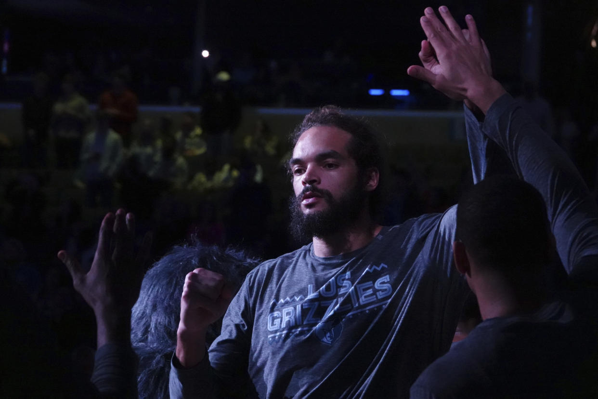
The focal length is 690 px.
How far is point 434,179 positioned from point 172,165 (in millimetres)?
3016

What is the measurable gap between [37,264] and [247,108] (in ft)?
15.8

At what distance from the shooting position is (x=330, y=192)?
6.99 ft

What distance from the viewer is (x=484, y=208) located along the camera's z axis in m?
1.34

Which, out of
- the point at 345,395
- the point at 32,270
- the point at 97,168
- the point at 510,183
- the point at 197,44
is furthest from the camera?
the point at 197,44

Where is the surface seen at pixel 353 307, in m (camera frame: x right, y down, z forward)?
(0.15, 0.29, 1.87)

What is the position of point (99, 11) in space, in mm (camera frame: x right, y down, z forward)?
(-4297, -4048, 14836)

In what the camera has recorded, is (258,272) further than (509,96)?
Yes

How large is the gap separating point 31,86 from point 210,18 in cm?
467

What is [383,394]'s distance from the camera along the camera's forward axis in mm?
1770

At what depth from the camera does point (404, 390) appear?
1.78 m

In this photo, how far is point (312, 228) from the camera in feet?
6.86

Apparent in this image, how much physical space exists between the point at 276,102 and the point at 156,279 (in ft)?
26.7

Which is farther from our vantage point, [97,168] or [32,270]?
[97,168]

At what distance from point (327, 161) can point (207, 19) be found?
12654mm

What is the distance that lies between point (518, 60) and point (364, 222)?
36.5ft

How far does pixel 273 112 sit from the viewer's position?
9984 millimetres

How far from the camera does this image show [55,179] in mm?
8391

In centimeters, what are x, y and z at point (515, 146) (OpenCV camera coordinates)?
(46, -11, 145)

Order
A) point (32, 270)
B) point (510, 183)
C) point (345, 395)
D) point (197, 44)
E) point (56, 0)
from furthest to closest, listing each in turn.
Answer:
point (56, 0) > point (197, 44) > point (32, 270) > point (345, 395) > point (510, 183)

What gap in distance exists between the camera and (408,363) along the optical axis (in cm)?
180

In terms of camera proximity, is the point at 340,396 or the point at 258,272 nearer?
the point at 340,396

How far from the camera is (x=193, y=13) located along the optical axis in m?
14.6
